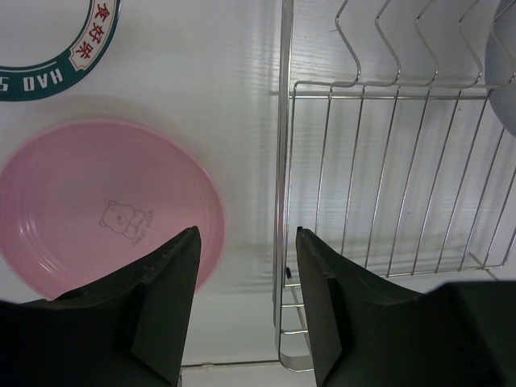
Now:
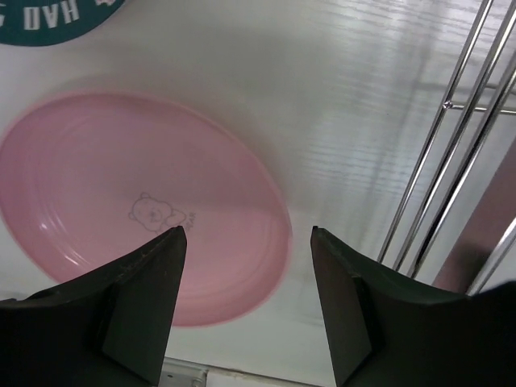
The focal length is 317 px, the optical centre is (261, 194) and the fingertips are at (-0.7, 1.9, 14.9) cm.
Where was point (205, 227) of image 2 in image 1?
[161, 222]
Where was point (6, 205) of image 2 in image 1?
out of view
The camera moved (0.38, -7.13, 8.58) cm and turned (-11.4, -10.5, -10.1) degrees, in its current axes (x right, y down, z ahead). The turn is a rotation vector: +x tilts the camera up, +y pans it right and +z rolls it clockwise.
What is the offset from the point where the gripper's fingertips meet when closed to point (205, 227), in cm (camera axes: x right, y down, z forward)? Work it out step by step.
In image 1: (161, 222)
Lens distortion: small
Without the rotation = (161, 222) rotated by (11.4, 10.5, 10.1) degrees = (224, 147)
Disparity in y = 147 - 227 = -80 px
Pixels from centre = 147 - 194 = -47 px
Depth = (focal length × move down - pixels from centre × move ahead) / disparity = (317 × (-7.13) - (-47) × 8.58) / (-80) = (-2260.21 - (-403.26)) / (-80) = -1856.95 / (-80) = 23.2 cm
Right of the camera = (x - centre x) × depth / focal length = (205 - 261) × 23.2 / 317 = -4.1 cm
Down from the camera = (y - centre y) × depth / focal length = (227 - 194) × 23.2 / 317 = 2.4 cm
From the fingertips = (right, down, depth) - fingertips = (-4.1, 2.4, 23.2) - (-0.7, 1.9, 14.9) = (-3.4, 0.5, 8.3) cm
Is that point where the fingertips would close? no
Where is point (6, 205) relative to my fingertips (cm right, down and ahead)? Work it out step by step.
In image 1: out of view, so can't triangulate
Estimated depth ≈ 21.5 cm
Right of the camera ≈ -17.5 cm
Down from the camera ≈ 0.8 cm
From the fingertips = (right, down, depth) - fingertips = (-17.5, 0.8, 21.5) - (-0.7, 1.9, 14.9) = (-16.8, -1.1, 6.6) cm
Is that point where the fingertips would close? no
